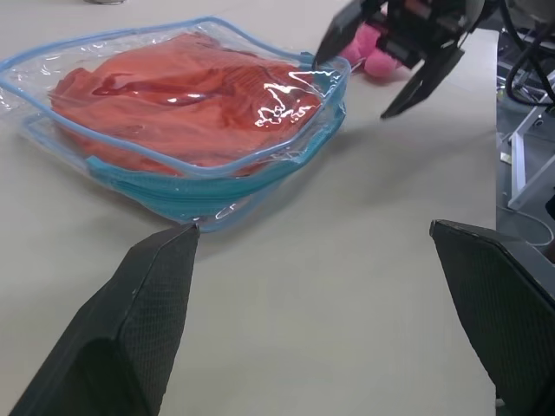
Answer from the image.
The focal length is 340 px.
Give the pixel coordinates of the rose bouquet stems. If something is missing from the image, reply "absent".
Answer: absent
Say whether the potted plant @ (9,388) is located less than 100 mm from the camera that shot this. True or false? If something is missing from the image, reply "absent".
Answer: absent
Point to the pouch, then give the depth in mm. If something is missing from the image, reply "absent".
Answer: (287,160), 194 mm
